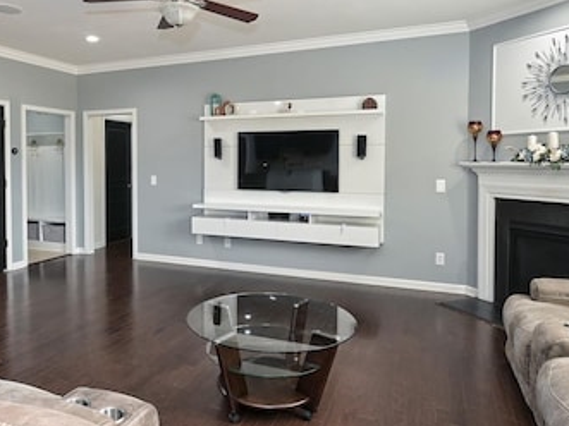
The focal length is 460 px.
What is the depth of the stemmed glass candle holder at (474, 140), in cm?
440.6
